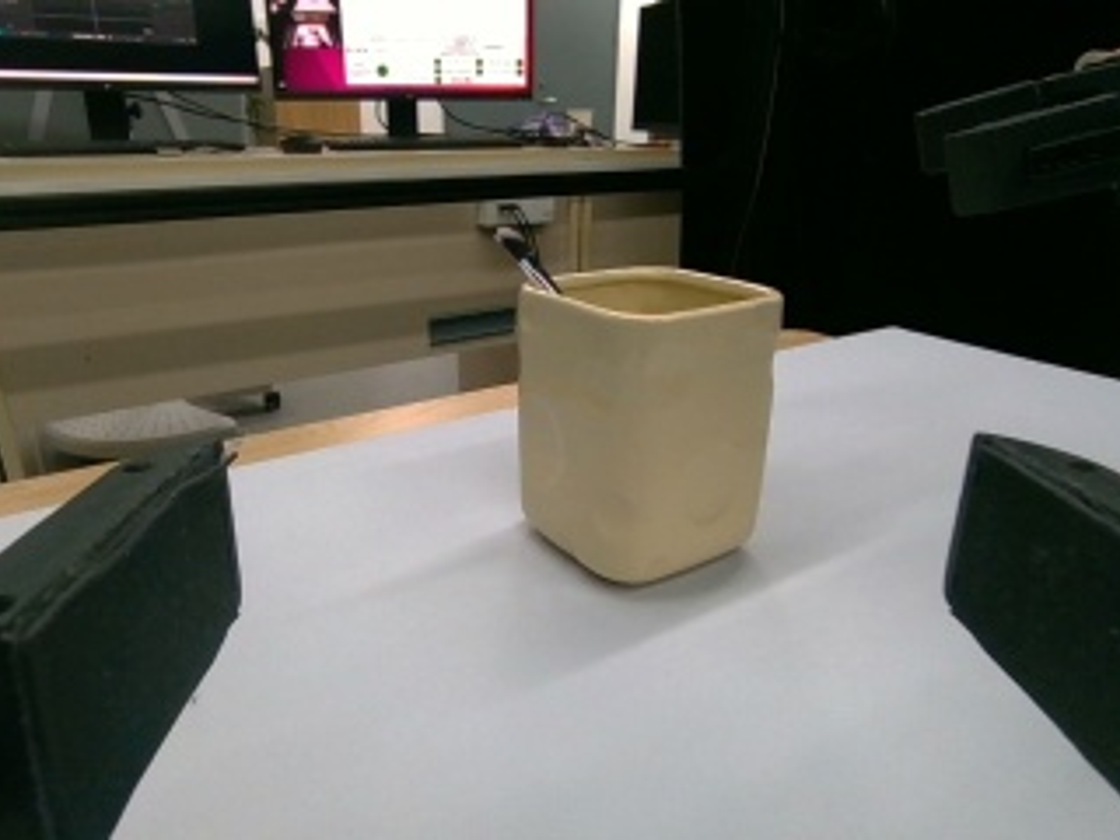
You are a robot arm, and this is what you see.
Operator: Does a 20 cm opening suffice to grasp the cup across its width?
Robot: Yes.
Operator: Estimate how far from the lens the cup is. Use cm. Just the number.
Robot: 26.6
